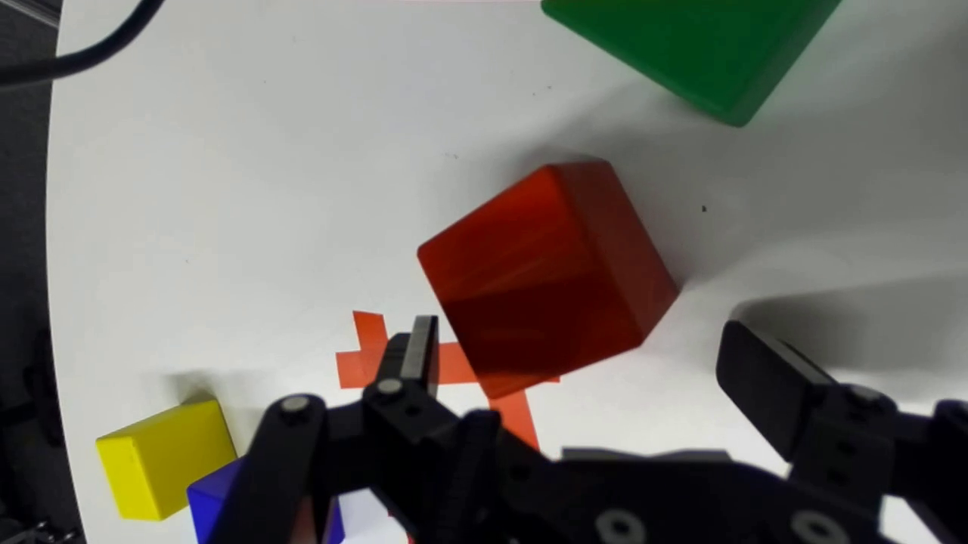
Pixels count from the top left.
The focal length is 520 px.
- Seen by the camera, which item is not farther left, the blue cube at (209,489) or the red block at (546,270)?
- The red block.
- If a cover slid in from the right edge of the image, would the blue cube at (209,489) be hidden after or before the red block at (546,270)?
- After.
